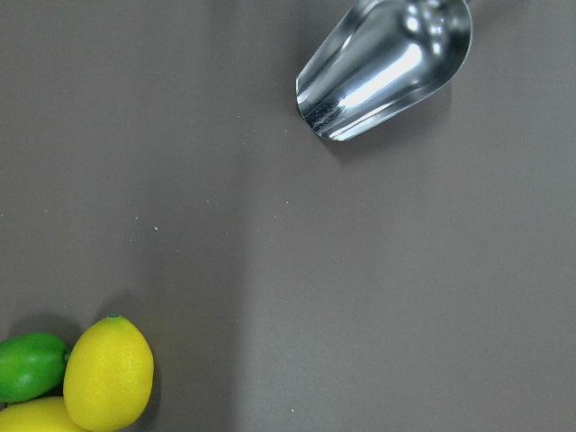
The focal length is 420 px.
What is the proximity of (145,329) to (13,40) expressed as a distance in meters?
0.289

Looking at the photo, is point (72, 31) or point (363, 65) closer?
point (363, 65)

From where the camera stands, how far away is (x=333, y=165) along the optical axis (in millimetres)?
365

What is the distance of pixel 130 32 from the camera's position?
0.373 m

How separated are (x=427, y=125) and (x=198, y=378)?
29.9 cm

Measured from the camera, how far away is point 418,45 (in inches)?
13.31

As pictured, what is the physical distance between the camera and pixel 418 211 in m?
0.362

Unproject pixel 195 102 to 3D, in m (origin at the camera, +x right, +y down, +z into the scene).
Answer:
(-0.083, -0.100, 0.370)

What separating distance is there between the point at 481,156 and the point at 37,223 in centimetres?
39.7

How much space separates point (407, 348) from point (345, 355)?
5.4 centimetres

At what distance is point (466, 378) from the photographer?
358 millimetres

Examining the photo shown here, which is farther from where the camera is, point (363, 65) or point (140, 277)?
point (140, 277)

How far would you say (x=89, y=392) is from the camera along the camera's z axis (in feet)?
1.017

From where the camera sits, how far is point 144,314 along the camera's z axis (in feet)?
1.208

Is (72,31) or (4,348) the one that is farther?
(72,31)

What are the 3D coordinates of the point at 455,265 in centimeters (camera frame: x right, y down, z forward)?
(14.4, 4.4, 36.0)

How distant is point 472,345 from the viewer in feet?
1.177

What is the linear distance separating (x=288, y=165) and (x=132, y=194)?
141mm

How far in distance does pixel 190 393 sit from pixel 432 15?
378 millimetres

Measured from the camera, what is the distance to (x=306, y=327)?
14.31 inches

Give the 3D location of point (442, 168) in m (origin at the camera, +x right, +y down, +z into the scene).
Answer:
(0.133, -0.040, 0.362)
